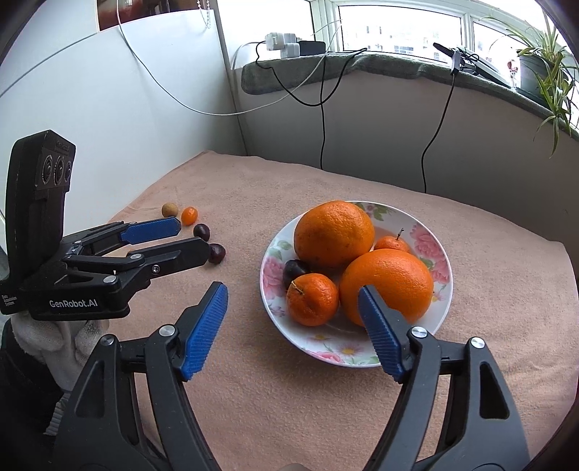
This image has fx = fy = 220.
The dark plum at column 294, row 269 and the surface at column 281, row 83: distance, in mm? Roughly 438 millimeters in a straight line.
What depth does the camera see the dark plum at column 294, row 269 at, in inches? Looks like 7.3 inches.
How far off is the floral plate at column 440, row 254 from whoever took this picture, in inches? The floral plate at column 440, row 254 sits about 7.1 inches away.
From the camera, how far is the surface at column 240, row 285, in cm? Estimated at 22.9 centimeters.
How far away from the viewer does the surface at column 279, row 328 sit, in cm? Close to 15.8 centimeters.
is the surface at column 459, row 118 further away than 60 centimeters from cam No
